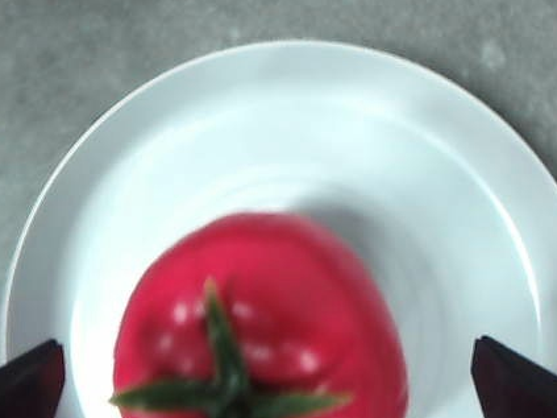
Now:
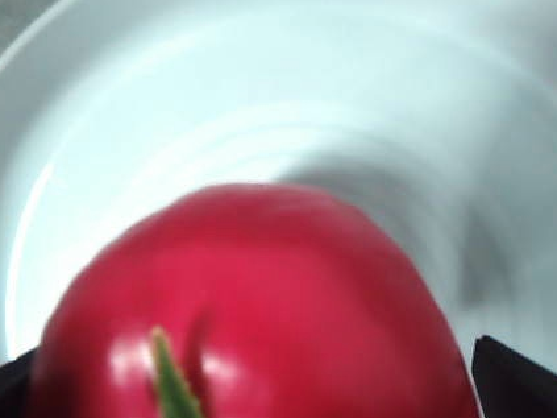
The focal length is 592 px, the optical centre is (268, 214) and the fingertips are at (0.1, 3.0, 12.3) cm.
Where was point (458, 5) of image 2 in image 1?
[393, 100]
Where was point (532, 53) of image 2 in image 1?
[442, 130]
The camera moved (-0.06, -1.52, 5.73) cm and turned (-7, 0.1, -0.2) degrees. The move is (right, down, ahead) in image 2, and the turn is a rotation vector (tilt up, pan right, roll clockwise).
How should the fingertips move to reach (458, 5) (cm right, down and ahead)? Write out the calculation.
In image 1: (393, 100)
Lens distortion: small
Without the rotation = (393, 100) rotated by (7, -0.1, 0.2) degrees = (396, 23)
Shift in x = 396 - 458 = -62 px
Pixels from centre = 396 - 268 = 128 px
Depth = (focal length * move right - pixels from centre * move ahead) / shift = (592 * (-0.06) - 128 * 5.73) / (-62) = (-35.52 - 733.44) / (-62) = -768.96 / (-62) = 12.4 cm
Right of the camera = (x - centre x) * depth / focal length = (458 - 268) * 12.4 / 592 = 4.0 cm
Down from the camera = (y - centre y) * depth / focal length = (5 - 214) * 12.4 / 592 = -4.4 cm
Offset = (right, down, depth) - fingertips = (4.0, -4.4, 12.4) - (0.1, 3.0, 12.3) = (3.9, -7.4, 0.1) cm
Between the fingers? no
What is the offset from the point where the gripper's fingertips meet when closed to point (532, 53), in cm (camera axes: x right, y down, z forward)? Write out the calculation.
In image 1: (442, 130)
Lens distortion: small
Without the rotation = (442, 130) rotated by (7, -0.1, 0.2) degrees = (446, 55)
Shift in x = 446 - 532 = -86 px
Pixels from centre = 446 - 268 = 178 px
Depth = (focal length * move right - pixels from centre * move ahead) / shift = (592 * (-0.06) - 178 * 5.73) / (-86) = (-35.52 - 1019.94) / (-86) = -1055.46 / (-86) = 12.3 cm
Right of the camera = (x - centre x) * depth / focal length = (532 - 268) * 12.3 / 592 = 5.5 cm
Down from the camera = (y - centre y) * depth / focal length = (53 - 214) * 12.3 / 592 = -3.3 cm
Offset = (right, down, depth) - fingertips = (5.5, -3.3, 12.3) - (0.1, 3.0, 12.3) = (5.4, -6.3, 0.0) cm
Between the fingers? no
